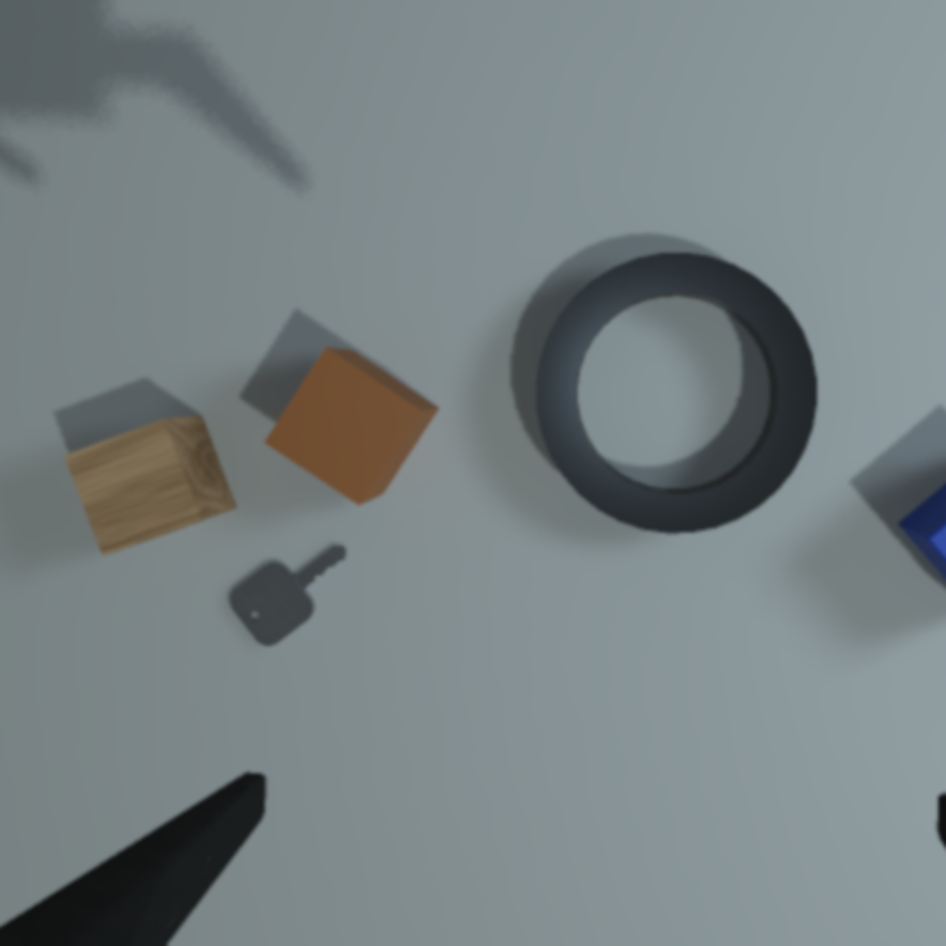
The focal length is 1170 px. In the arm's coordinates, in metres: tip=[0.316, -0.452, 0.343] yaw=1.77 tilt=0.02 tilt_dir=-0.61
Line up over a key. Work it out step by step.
Key: pixel (279, 598)
Where the gripper would land: (618, 518)
Gap right in the image ~ -0.134 m
Gap up in the image ~ -0.036 m
Image right, in the arm's axes = (cos(yaw), sin(yaw)) = (cos(1.77), sin(1.77)) = (-0.198, 0.980)
Image up, in the arm's axes = (-sin(yaw), cos(yaw)) = (-0.980, -0.198)
Move = gap right * image right + gap up * image up = -0.134 * (-0.198, 0.980) + (-0.036) * (-0.980, -0.198) = (0.062, -0.124) m
Target = tip + move = (0.316, -0.452) + (0.062, -0.124) = (0.378, -0.576) m
Distance to move = sqrt(0.062**2 + (-0.124)**2) = 0.139 m
Already lined up (within 0.02 m)? 0.139 >= 0.02, so no
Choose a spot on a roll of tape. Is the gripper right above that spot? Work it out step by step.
Roll of tape: pixel (782, 407)
Where the gripper would land: (618, 518)
Gap right in the image ~ 0.060 m
Gap up in the image ~ 0.046 m
Image right, in the arm's axes = (cos(yaw), sin(yaw)) = (cos(1.77), sin(1.77)) = (-0.198, 0.980)
Image up, in the arm's axes = (-sin(yaw), cos(yaw)) = (-0.980, -0.198)
Move = gap right * image right + gap up * image up = 0.060 * (-0.198, 0.980) + 0.046 * (-0.980, -0.198) = (-0.057, 0.050) m
Target = tip + move = (0.316, -0.452) + (-0.057, 0.050) = (0.259, -0.402) m
Distance to move = sqrt((-0.057)**2 + 0.050**2) = 0.076 m
Lined up (within 0.02 m)? 0.076 >= 0.02, so no
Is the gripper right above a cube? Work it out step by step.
Cube: pixel (352, 424)
Where the gripper would land: (618, 518)
Gap right in the image ~ -0.097 m
Gap up in the image ~ 0.035 m
Image right, in the arm's axes = (cos(yaw), sin(yaw)) = (cos(1.77), sin(1.77)) = (-0.198, 0.980)
Image up, in the arm's axes = (-sin(yaw), cos(yaw)) = (-0.980, -0.198)
Move = gap right * image right + gap up * image up = -0.097 * (-0.198, 0.980) + 0.035 * (-0.980, -0.198) = (-0.015, -0.102) m
Target = tip + move = (0.316, -0.452) + (-0.015, -0.102) = (0.301, -0.554) m
Distance to move = sqrt((-0.015)**2 + (-0.102)**2) = 0.103 m
Lined up (within 0.02 m)? 0.103 >= 0.02, so no
